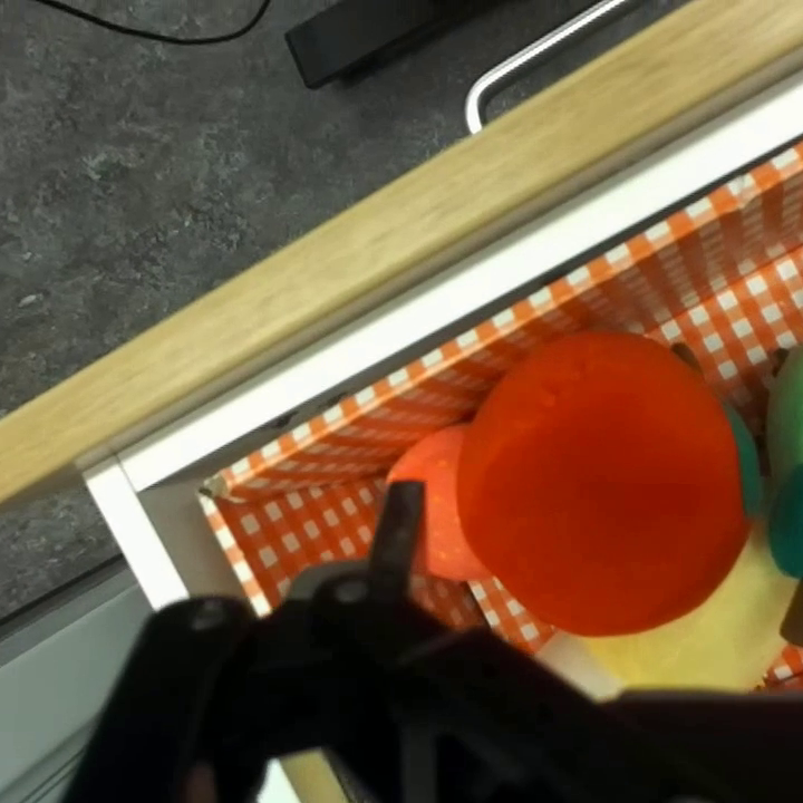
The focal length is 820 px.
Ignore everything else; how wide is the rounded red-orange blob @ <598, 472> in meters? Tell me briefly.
Looks like 0.072 m.
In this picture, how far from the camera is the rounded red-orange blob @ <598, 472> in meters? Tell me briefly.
Roughly 0.200 m from the viewpoint.
